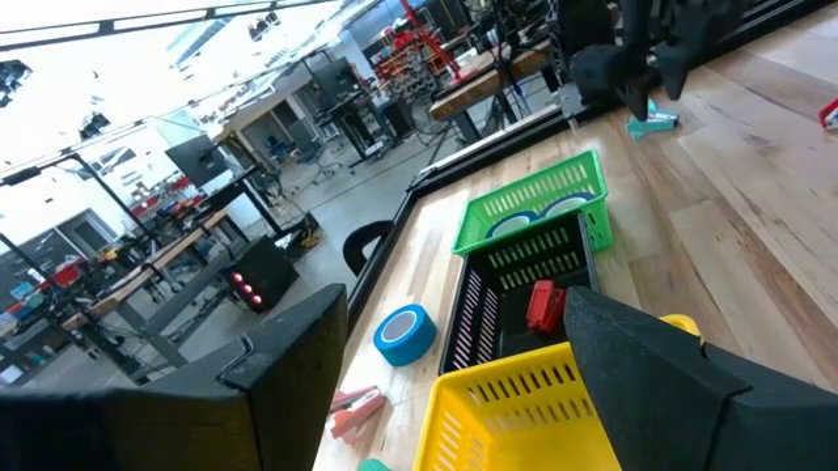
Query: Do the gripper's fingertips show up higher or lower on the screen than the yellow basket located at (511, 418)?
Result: higher
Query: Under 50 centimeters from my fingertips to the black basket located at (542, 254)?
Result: yes
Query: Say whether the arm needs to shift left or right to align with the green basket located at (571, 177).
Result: right
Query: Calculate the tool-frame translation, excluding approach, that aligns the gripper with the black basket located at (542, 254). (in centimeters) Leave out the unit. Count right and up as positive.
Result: 9.8, -8.9
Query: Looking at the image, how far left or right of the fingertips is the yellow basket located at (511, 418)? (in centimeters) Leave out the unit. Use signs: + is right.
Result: 4.7
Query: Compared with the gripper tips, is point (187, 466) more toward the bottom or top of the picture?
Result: bottom
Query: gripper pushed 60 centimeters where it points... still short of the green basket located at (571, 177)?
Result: no
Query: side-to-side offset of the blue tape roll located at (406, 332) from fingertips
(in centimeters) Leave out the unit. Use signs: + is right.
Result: -2.6
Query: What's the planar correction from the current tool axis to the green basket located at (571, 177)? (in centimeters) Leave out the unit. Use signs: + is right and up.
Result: 14.9, -3.7
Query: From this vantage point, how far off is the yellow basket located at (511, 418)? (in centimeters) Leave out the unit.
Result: 27.3
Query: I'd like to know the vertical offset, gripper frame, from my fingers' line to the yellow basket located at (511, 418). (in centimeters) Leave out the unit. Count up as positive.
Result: -14.6
